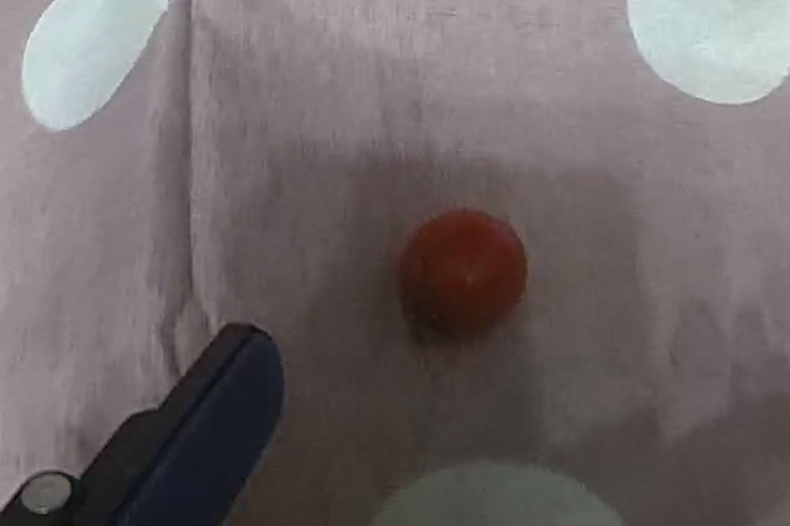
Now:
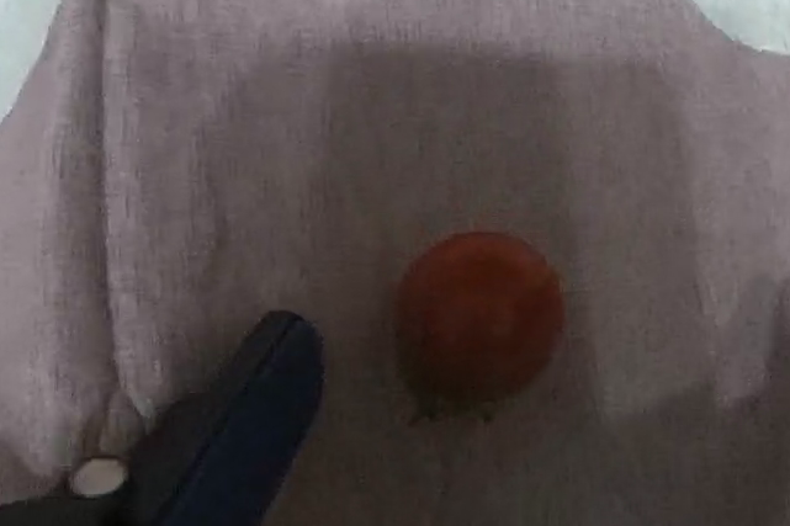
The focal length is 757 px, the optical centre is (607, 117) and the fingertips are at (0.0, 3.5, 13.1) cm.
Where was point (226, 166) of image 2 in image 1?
[282, 154]
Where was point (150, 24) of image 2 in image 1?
[225, 44]
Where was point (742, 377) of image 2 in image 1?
[677, 352]
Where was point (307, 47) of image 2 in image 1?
[341, 73]
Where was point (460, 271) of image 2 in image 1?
[453, 238]
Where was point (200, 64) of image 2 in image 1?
[262, 78]
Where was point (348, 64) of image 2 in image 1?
[371, 88]
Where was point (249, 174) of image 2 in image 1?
[298, 160]
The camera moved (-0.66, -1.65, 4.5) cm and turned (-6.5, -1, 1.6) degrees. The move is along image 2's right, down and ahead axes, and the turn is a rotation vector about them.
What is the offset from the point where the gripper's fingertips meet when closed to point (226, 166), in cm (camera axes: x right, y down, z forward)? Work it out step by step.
Same point in image 1: (282, 154)
Lens distortion: noticeable, but triangulation still works here
With the camera's turn undone = (282, 154) rotated by (6.5, 1, -1.6) degrees = (297, 77)
Shift in y = 77 − 166 = -89 px
Pixels from centre = 77 − 117 = -40 px
Depth = (focal length × move down − pixels from centre × move ahead) / shift = (757 × (-1.65) − (-40) × 4.5) / (-89) = (-1249.05 − (-180)) / (-89) = -1069.05 / (-89) = 12.0 cm
Right of the camera ≈ -6.7 cm
Down from the camera ≈ 0.9 cm
From the fingertips = (right, down, depth) − fingertips = (-6.7, 0.9, 12.0) − (0.0, 3.5, 13.1) = (-6.7, -2.6, -1.1) cm
Between the fingers? no
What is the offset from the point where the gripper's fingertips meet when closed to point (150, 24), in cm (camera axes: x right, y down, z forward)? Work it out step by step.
Same point in image 1: (225, 44)
Lens distortion: too large to triangulate
Depth ≈ 12.1 cm
Right of the camera ≈ -8.4 cm
Down from the camera ≈ -1.7 cm
From the fingertips = (right, down, depth) − fingertips = (-8.4, -1.7, 12.1) − (0.0, 3.5, 13.1) = (-8.4, -5.2, -1.0) cm
Between the fingers? no
